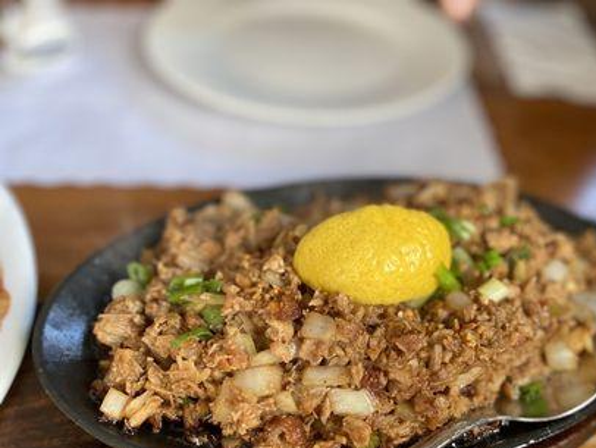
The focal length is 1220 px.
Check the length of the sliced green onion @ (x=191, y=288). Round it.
about 2 centimetres
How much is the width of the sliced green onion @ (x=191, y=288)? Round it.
about 1 centimetre
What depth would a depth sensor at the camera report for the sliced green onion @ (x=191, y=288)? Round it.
about 47 centimetres
